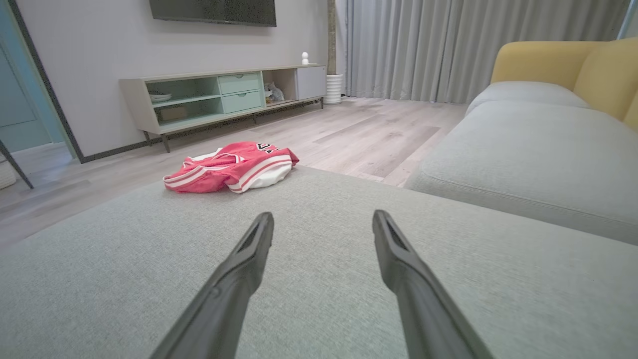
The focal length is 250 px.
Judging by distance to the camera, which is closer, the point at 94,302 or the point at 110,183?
the point at 94,302

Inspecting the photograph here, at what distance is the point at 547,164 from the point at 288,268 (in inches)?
21.99

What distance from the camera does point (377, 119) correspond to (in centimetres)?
244.5

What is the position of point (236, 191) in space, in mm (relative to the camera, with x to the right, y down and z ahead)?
(-128, -13, 378)

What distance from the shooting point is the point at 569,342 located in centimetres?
15.8

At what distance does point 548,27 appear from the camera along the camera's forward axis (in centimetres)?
234.5

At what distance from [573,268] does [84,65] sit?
2396 mm

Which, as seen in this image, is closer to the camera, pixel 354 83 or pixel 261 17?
pixel 261 17

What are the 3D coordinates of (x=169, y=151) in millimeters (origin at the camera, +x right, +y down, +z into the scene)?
(-1094, -353, 1785)

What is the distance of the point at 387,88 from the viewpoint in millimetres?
3526

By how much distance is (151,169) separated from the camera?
152.2 cm

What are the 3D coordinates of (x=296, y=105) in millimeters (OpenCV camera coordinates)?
(-303, -1238, 3251)

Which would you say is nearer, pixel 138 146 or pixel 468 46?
pixel 138 146

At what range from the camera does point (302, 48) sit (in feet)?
9.695

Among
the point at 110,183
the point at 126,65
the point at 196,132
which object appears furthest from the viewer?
the point at 196,132

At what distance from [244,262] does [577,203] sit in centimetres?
55.3

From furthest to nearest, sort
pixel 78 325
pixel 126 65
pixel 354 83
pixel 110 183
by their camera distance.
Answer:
pixel 354 83 > pixel 126 65 > pixel 110 183 > pixel 78 325

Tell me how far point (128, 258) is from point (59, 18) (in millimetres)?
2091

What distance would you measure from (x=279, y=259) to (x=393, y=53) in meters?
3.820

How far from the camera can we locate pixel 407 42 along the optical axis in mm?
3141

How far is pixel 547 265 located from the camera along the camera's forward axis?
225 millimetres

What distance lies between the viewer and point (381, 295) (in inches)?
7.93

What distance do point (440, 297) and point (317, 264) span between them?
0.179 meters
